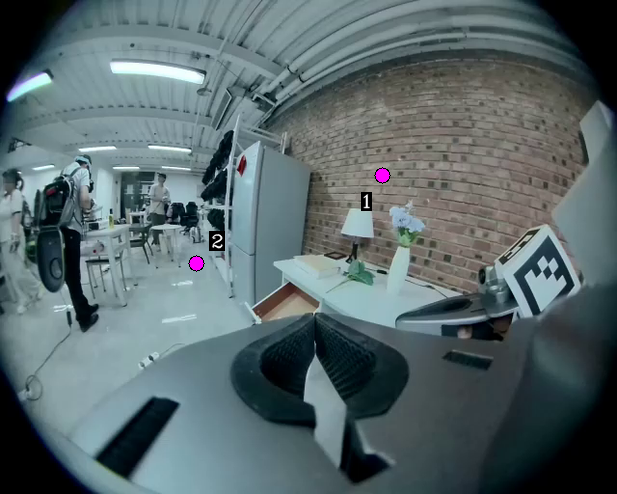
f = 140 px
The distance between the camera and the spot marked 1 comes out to 91.2 centimetres.
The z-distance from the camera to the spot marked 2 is 223.5 centimetres.
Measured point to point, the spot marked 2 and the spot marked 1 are 300.5 centimetres apart.
